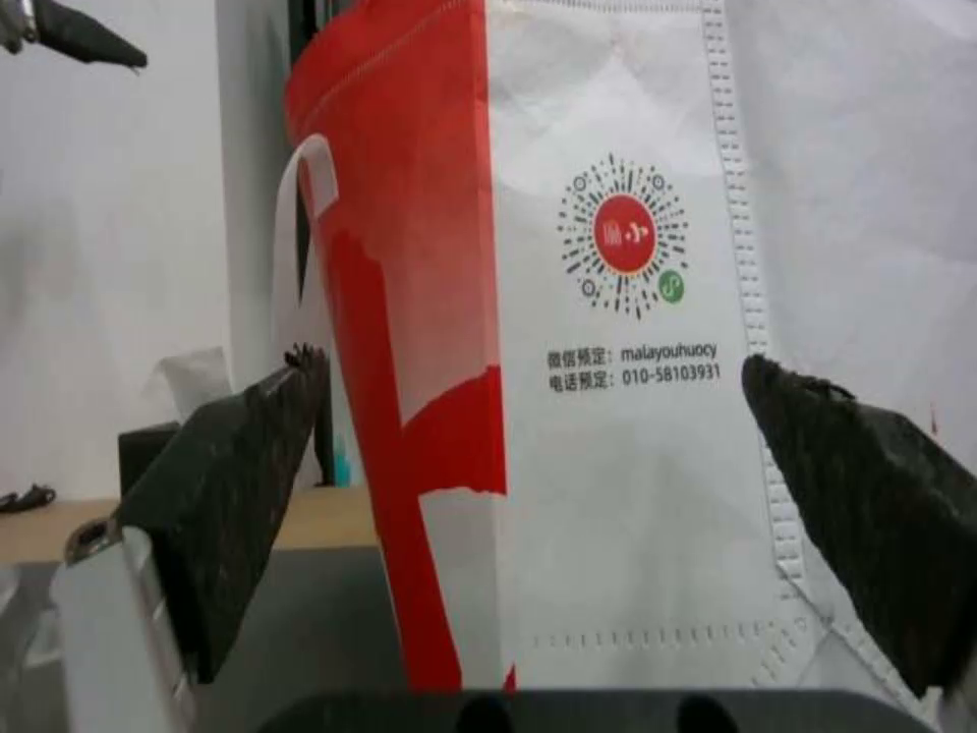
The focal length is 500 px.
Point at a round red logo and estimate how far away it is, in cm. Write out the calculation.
Pixel: (626, 235)
Opposite edges: (593, 234), (655, 234)
Size in the image = 655 − 593 = 62 px
Physical size ≈ 2.2 cm
Depth = focal length × physical size ÷ size in the image = 500 × 2.2 ÷ 62 = 17.7 cm
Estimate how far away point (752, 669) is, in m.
0.166
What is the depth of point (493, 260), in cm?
17.6
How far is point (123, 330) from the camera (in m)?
0.840
